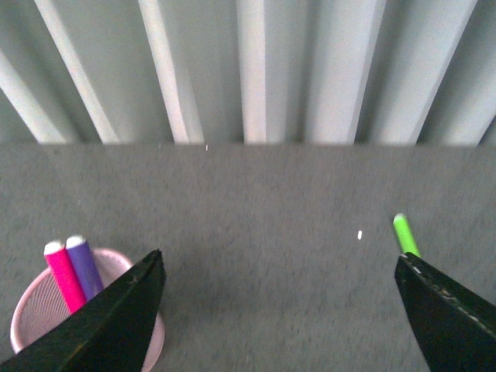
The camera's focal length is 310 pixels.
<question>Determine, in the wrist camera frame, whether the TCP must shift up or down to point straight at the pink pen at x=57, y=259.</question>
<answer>down</answer>
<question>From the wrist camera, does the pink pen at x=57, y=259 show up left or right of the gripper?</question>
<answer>left</answer>
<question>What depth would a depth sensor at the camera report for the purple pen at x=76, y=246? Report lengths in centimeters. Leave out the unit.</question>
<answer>23.9</answer>
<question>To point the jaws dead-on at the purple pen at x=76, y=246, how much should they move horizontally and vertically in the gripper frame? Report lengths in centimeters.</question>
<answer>14.3 to the left, 8.8 down</answer>
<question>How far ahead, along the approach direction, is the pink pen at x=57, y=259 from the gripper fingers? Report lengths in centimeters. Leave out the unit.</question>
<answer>9.7</answer>
